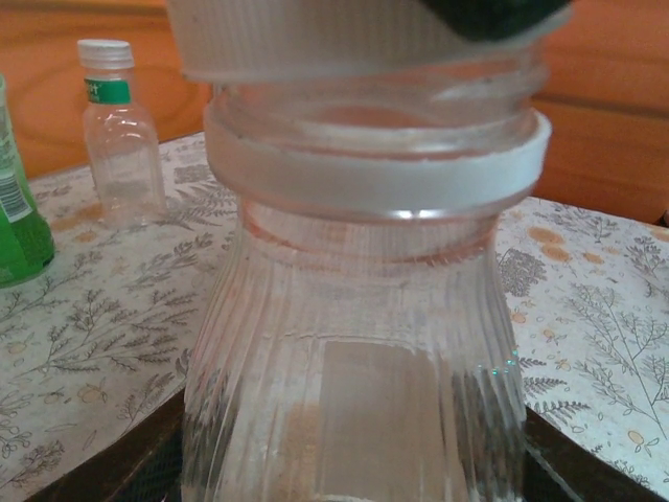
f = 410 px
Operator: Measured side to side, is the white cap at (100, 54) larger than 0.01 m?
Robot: yes
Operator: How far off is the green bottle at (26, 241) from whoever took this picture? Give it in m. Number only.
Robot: 0.301
